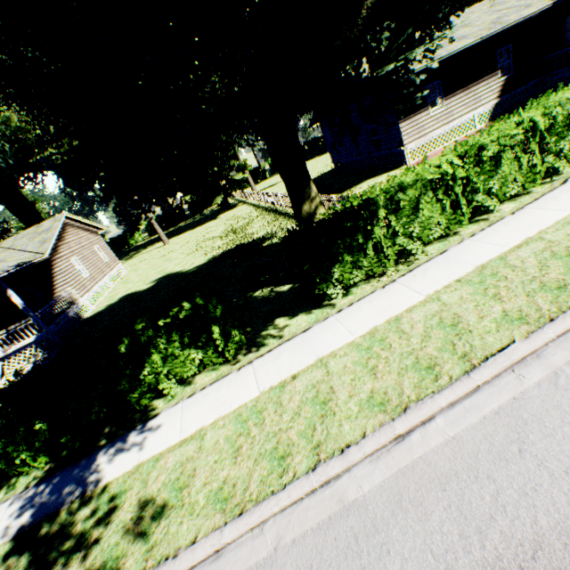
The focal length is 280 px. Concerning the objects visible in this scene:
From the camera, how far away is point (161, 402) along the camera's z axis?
7.04 metres

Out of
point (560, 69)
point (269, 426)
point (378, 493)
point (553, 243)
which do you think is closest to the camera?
point (378, 493)

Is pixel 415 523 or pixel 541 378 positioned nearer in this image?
pixel 415 523

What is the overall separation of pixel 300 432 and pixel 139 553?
273cm

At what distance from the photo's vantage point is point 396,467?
365 cm

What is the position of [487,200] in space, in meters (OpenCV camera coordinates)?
(5.49, -2.28, 7.73)

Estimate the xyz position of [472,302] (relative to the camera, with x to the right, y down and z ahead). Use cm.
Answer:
(353, 33, 536)

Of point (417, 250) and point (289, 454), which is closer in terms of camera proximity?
point (289, 454)

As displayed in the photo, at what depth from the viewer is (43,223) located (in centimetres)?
2173

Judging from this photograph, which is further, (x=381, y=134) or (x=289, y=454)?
(x=381, y=134)

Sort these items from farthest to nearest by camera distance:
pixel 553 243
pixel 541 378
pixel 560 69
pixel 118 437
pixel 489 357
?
pixel 560 69, pixel 118 437, pixel 553 243, pixel 489 357, pixel 541 378

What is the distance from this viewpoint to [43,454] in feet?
21.5

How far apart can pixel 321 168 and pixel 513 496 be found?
35.5 metres

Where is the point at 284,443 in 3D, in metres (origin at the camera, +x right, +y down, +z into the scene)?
(-0.01, 2.50, 4.48)

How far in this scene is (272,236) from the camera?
52.7 ft

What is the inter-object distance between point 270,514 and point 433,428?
8.03 feet

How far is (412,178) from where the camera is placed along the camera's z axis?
6.85 metres

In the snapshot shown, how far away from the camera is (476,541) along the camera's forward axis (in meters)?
2.80

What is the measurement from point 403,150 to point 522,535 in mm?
18281

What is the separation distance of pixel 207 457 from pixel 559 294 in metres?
6.50

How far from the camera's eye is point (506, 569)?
2566 millimetres

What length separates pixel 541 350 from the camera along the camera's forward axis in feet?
13.6

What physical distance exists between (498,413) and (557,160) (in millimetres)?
8281
